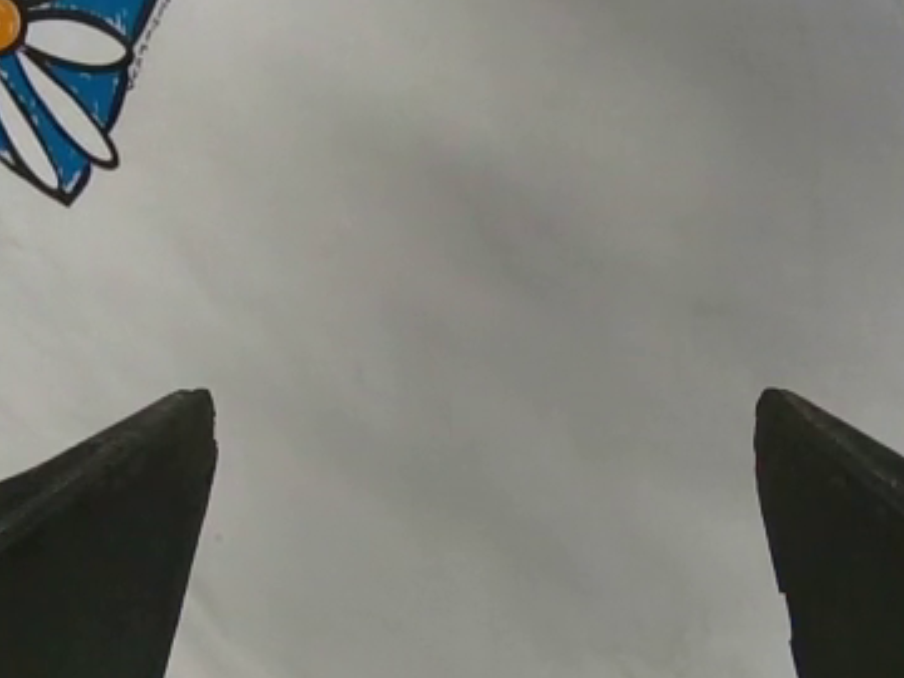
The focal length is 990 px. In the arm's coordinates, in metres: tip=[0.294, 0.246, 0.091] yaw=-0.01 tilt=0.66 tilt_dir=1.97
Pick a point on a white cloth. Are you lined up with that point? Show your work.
White cloth: pixel (644, 51)
Where the gripper would land if it went straight down: (584, 289)
Gap right in the picture ≈ 0.011 m
Gap up in the picture ≈ 0.051 m
Picture right, in the arm's axes = (cos(yaw), sin(yaw)) = (cos(-0.01), sin(-0.01)) = (1.000, -0.010)
Picture up, in the arm's axes = (-sin(yaw), cos(yaw)) = (0.010, 1.000)
Move = gap right · picture right + gap up · picture up = 0.011 · (1.000, -0.010) + 0.051 · (0.010, 1.000) = (0.012, 0.051) m
Target = tip + move = (0.294, 0.246) + (0.012, 0.051) = (0.306, 0.297) m
Distance to move = √(0.012² + 0.051²) = 0.052 m
Lined up (within 0.02 m)? 0.052 ≥ 0.02, so no
